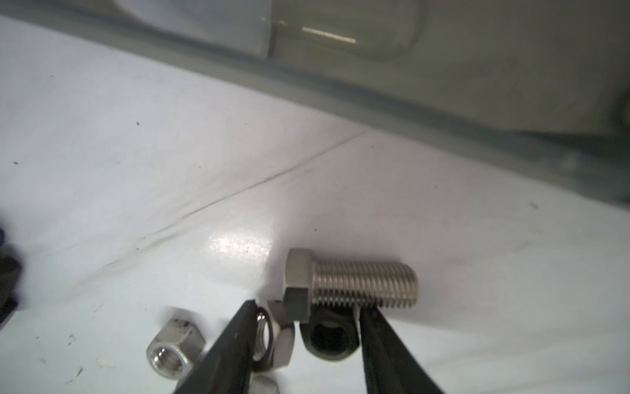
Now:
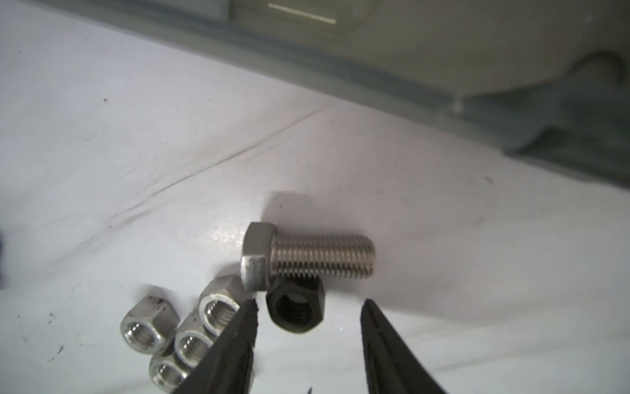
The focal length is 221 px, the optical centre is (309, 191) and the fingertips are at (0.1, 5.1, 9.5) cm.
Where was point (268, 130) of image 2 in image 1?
[305, 154]
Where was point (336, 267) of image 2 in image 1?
[378, 296]
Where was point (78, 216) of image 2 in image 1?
[104, 238]
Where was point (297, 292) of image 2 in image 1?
[332, 319]
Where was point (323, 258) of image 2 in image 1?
[364, 287]
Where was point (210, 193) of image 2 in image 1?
[242, 216]
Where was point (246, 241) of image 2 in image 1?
[287, 269]
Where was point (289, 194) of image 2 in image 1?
[324, 218]
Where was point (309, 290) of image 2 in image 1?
[344, 316]
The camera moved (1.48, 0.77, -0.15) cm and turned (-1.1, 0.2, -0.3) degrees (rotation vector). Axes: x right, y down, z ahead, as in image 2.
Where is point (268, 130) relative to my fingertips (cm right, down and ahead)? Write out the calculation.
In image 1: (305, 154)
Lens distortion: small
With the camera's turn undone = (305, 154) rotated by (1.1, -0.2, 0.3) degrees = (304, 150)
Shift in x = 304 - 268 = 36 px
Pixels from centre = 304 - 309 = -5 px
Depth = (focal length * move right - pixels from centre * move ahead) / shift = (221 * 1.48 - (-5) * (-0.15)) / 36 = (327.08 - 0.75) / 36 = 326.33 / 36 = 9.1 cm
Right of the camera ~ -1.7 cm
Down from the camera ~ -2.3 cm
From the fingertips = (right, down, depth) - fingertips = (-1.7, -2.3, 9.1) - (0.1, 5.1, 9.5) = (-1.8, -7.4, -0.4) cm
If I closed now, would that point be between the fingertips? no
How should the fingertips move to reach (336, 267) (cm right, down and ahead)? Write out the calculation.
In image 1: (378, 296)
Lens distortion: small
With the camera's turn undone = (378, 296) rotated by (1.1, -0.2, 0.3) degrees = (376, 291)
Shift in x = 376 - 336 = 40 px
Pixels from centre = 376 - 309 = 67 px
Depth = (focal length * move right - pixels from centre * move ahead) / shift = (221 * 1.48 - 67 * (-0.15)) / 40 = (327.08 - (-10.05)) / 40 = 337.13 / 40 = 8.4 cm
Right of the camera ~ 1.1 cm
Down from the camera ~ 2.7 cm
From the fingertips = (right, down, depth) - fingertips = (1.1, 2.7, 8.4) - (0.1, 5.1, 9.5) = (1.0, -2.4, -1.1) cm
If I closed now, would that point be between the fingertips? no
